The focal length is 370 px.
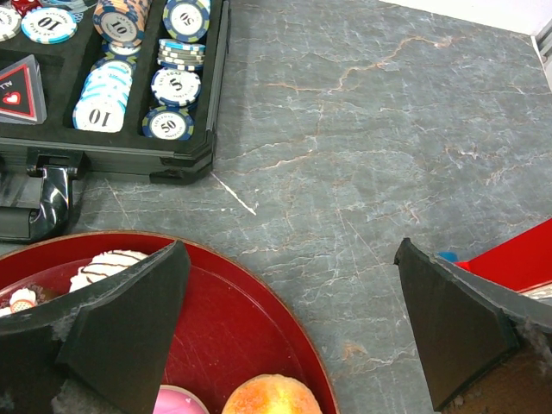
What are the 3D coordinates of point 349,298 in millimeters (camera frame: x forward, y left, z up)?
(300, -60, -75)

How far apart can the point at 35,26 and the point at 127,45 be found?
0.222ft

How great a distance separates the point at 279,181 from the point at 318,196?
3.8 cm

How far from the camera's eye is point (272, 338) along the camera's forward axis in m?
0.27

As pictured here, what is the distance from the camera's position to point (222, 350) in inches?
10.50

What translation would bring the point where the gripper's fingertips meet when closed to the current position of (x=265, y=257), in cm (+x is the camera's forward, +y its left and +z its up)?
(15.7, 1.5, -2.4)

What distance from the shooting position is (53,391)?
7.0 centimetres

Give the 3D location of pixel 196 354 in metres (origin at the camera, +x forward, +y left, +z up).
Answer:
(0.264, 0.055, -0.104)

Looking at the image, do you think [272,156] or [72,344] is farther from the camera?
[272,156]

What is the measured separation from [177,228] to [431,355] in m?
0.24

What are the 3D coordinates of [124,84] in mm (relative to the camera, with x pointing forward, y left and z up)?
(308, 122, 99)

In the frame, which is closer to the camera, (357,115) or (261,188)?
(261,188)

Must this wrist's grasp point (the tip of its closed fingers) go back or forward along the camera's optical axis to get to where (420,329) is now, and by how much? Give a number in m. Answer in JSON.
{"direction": "back", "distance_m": 0.027}

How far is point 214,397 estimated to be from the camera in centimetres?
25.4

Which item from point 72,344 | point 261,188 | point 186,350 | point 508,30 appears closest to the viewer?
point 72,344

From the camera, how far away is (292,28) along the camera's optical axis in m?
0.43

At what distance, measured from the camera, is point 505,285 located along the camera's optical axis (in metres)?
0.24

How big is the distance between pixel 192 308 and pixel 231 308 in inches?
1.11

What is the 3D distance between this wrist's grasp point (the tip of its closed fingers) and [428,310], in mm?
56

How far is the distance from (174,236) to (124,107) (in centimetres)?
11.2

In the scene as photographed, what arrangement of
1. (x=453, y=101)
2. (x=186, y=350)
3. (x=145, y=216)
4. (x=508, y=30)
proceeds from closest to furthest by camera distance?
(x=186, y=350) < (x=145, y=216) < (x=453, y=101) < (x=508, y=30)

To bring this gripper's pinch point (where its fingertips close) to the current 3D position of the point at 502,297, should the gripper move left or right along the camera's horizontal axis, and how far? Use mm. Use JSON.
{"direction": "right", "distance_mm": 48}

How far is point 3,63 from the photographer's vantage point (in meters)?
0.30

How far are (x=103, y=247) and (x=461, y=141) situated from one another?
0.36 meters

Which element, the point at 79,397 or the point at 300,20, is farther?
the point at 300,20

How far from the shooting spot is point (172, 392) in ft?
0.76

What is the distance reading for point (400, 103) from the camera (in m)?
0.40
